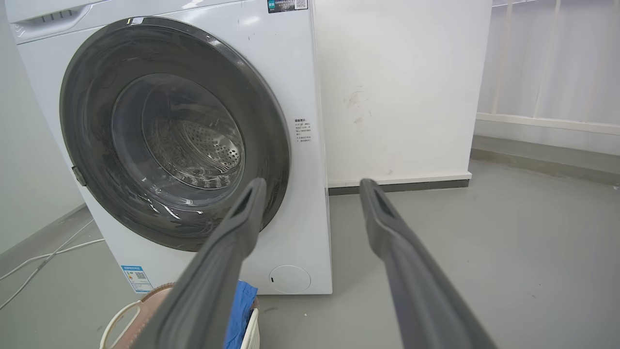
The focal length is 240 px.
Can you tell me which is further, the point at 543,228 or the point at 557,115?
the point at 557,115

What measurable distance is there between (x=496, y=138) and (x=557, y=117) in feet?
1.007

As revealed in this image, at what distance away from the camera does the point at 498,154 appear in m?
1.312

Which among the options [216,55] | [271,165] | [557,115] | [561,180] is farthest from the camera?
[557,115]

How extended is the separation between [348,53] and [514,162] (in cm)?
110.4

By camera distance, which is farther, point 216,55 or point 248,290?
point 248,290

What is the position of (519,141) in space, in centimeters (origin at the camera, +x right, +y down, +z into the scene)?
(128.5, -18.7, 141.0)

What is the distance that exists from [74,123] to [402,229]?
25.45 inches

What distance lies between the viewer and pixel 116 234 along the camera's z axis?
2.049 ft

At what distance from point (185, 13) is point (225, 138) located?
24.1cm

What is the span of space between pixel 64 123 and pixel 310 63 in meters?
0.510

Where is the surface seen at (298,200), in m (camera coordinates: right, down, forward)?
(-0.022, 0.063, 0.539)

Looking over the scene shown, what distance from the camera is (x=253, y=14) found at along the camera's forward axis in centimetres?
39.7

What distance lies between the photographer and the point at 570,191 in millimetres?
1005

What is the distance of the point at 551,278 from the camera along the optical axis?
651 mm

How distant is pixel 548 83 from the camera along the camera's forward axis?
1237 millimetres

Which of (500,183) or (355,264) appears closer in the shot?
(355,264)

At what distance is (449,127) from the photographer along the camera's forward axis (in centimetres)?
103.0

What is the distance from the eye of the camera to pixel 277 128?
428mm

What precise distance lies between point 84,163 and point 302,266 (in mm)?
551

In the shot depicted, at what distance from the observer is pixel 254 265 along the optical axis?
0.631 meters

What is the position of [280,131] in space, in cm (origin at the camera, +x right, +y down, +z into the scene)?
(-4.9, -7.5, 43.2)

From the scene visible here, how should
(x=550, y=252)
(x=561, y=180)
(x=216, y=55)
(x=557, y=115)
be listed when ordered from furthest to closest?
(x=557, y=115), (x=561, y=180), (x=550, y=252), (x=216, y=55)
